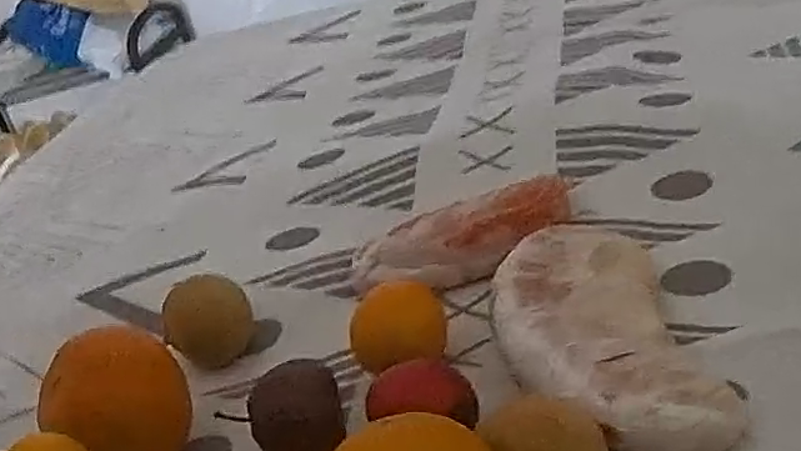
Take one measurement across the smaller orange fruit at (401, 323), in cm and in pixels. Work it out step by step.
Physical size ~ 2.5 cm
Opposite edges: (350, 336), (447, 312)
Size in pixels = sqrt((447 - 350)**2 + (336 - 312)**2) = 100 px
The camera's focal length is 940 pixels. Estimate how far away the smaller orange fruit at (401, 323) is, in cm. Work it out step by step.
Depth = focal length * physical size / size in pixels = 940 * 2.5 / 100 = 23.5 cm
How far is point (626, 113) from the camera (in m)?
0.304
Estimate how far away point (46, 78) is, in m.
1.747
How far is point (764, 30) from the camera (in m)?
0.345
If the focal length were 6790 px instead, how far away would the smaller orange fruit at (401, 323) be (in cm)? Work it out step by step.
Depth = focal length * physical size / size in pixels = 6790 * 2.5 / 100 = 169.8 cm
